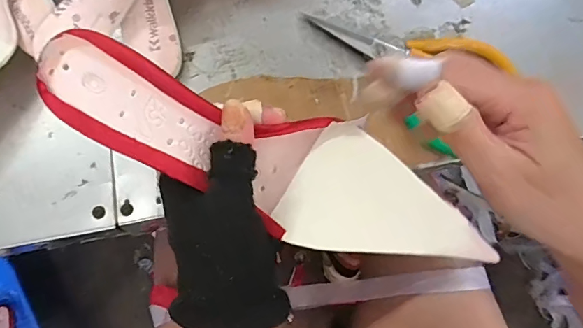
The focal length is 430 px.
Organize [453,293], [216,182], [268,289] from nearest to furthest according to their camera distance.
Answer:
[216,182]
[268,289]
[453,293]

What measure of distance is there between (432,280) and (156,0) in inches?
15.59

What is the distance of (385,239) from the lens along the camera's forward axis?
0.696 ft

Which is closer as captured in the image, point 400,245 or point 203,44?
point 400,245

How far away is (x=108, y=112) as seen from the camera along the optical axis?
0.692 ft

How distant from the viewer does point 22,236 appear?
32.9 cm

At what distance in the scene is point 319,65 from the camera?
37.5 cm

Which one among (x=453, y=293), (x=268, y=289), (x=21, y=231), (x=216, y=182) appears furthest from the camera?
(x=453, y=293)

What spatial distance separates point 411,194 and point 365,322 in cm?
32.6

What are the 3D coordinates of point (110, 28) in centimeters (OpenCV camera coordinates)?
(-14.7, -11.0, 33.5)

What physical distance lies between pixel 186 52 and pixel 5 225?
0.207 metres

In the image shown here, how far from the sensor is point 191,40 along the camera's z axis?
0.373 m

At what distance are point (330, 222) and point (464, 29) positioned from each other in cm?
26.1

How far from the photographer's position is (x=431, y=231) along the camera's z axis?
20.7 cm

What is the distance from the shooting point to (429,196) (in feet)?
0.682

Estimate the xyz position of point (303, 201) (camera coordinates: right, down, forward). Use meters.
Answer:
(0.006, 0.020, 0.230)

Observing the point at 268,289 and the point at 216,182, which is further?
the point at 268,289

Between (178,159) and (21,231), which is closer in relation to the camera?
(178,159)

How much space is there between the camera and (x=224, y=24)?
378 mm

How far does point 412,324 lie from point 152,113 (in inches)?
15.22

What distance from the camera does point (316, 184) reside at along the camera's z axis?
22.7 centimetres

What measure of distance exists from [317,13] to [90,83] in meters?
0.234

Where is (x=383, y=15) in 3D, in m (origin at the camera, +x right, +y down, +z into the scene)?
(0.082, -0.134, 0.386)
